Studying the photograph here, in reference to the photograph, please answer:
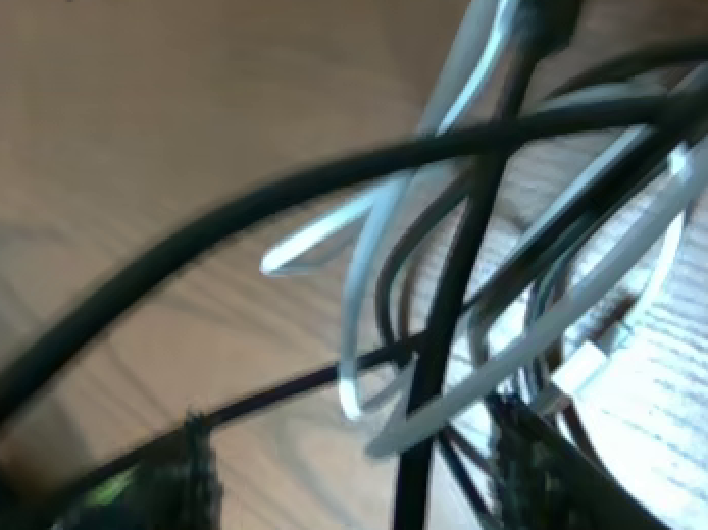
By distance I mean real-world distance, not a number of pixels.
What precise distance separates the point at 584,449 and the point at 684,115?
98 mm

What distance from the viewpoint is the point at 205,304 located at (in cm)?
26.2

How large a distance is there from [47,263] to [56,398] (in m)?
0.083

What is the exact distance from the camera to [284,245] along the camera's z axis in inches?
9.04

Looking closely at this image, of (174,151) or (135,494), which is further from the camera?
(174,151)

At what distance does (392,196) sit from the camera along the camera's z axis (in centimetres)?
19.8

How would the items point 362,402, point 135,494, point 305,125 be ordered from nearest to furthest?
point 135,494
point 305,125
point 362,402

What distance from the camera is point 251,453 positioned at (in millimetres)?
275

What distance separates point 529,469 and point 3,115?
0.988 feet

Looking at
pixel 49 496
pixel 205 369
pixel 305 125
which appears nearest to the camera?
pixel 305 125

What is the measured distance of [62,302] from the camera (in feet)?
1.053

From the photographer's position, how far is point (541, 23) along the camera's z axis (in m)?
0.156

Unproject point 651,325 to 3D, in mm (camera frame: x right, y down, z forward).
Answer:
(75, 15, 170)

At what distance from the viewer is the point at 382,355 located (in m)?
0.221

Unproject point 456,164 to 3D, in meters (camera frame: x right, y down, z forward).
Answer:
(0.028, -0.028, 0.185)

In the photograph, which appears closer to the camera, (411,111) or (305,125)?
(411,111)

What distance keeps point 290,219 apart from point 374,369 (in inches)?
2.29

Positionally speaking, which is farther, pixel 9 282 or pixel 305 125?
pixel 9 282

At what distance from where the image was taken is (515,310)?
0.184m

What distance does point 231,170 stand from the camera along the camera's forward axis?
0.760 ft

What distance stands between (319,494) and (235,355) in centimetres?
6.3

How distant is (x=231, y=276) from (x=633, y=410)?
14.3 cm

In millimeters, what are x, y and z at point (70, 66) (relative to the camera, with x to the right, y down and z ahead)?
(-115, -81, 262)
